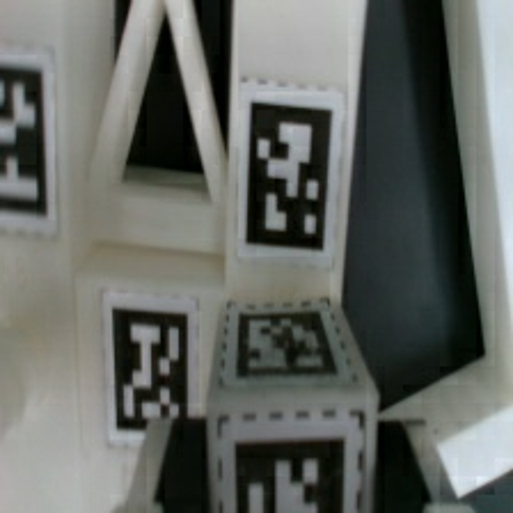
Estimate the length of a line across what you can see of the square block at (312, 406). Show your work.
True size ≈ 3.0 cm
Opposite edges: (209, 406), (376, 406)
Size in pixels = 376 − 209 = 167 px
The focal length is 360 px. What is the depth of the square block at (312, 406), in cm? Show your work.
Distance = focal length × true size ÷ size in pixels = 360 × 3.0 ÷ 167 = 6.5 cm
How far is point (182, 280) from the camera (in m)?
0.100
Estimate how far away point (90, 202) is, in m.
0.104
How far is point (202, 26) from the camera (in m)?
0.178
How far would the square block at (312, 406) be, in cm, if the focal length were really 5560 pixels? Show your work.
Distance = focal length × true size ÷ size in pixels = 5560 × 3.0 ÷ 167 = 99.9 cm
